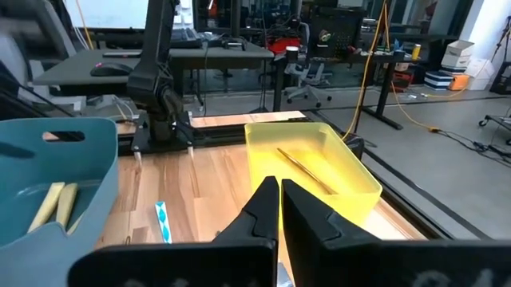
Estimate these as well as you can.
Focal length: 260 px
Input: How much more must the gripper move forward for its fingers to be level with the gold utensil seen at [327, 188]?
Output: Estimated 31.4 centimeters.
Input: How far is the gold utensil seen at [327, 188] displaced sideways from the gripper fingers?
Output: 11.1 centimeters right, roughly.
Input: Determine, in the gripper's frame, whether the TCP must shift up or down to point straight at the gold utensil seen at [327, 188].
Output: It's down in the gripper's frame.
